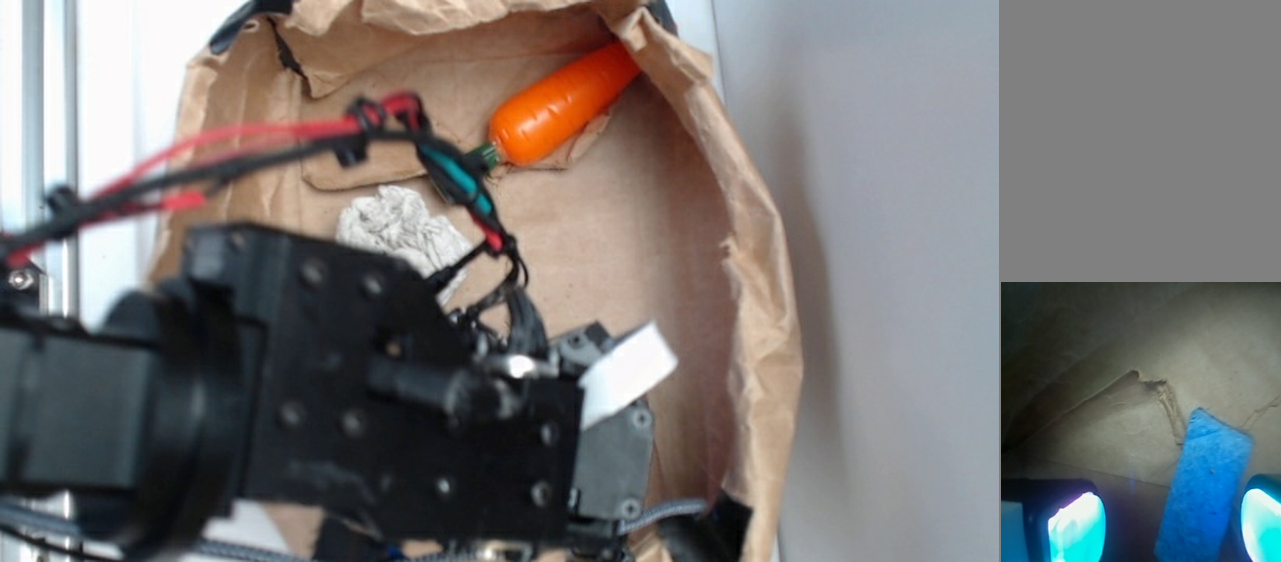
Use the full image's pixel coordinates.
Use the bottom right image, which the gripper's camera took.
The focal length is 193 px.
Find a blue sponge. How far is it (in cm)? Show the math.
Pixel: (1205, 486)
Opposite edges: (1172, 482), (1232, 499)
Size in pixels = √((1232 - 1172)² + (499 - 482)²) = 62 px
Real size ≈ 2.4 cm
Distance = focal length × real size / size in pixels = 193 × 2.4 / 62 = 7.5 cm
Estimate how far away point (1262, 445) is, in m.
0.10
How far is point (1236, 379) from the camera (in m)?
0.10
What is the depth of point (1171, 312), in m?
0.10
